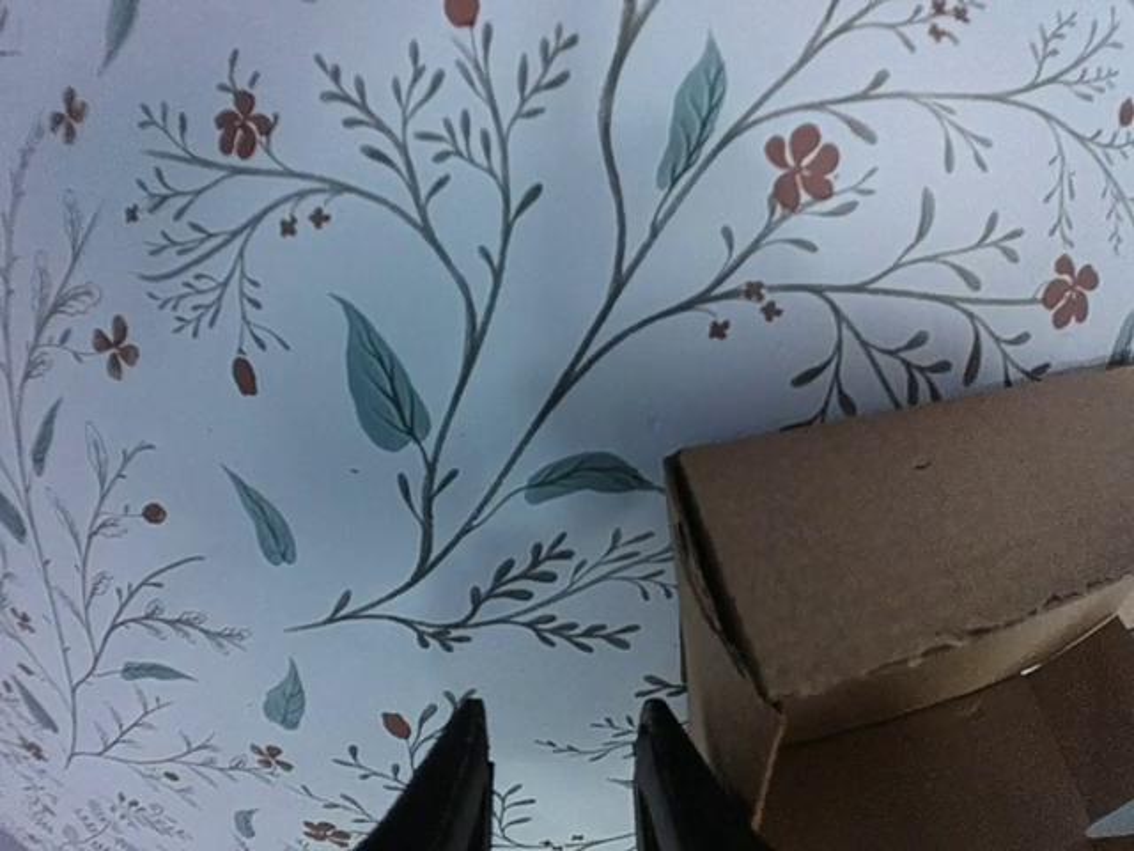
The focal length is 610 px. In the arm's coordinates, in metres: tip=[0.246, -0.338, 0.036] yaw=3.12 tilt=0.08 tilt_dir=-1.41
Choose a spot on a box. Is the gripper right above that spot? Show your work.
Box: at (879, 568)
Spot straight below the gripper: (567, 595)
Gap right in the image ≈ 0.043 m
Gap up in the image ≈ 0.037 m
Image right, in the arm's axes = (cos(yaw), sin(yaw)) = (cos(3.12), sin(3.12)) = (-1.000, 0.022)
Image up, in the arm's axes = (-sin(yaw), cos(yaw)) = (-0.022, -1.000)
Move = gap right × image right + gap up × image up = 0.043 × (-1.000, 0.022) + 0.037 × (-0.022, -1.000) = (-0.044, -0.036) m
Goal = tip + move = (0.246, -0.338) + (-0.044, -0.036) = (0.202, -0.374) m
Distance to move = √((-0.044)² + (-0.036)²) = 0.057 m
Lined up (within 0.02 m)? 0.057 ≥ 0.02, so no
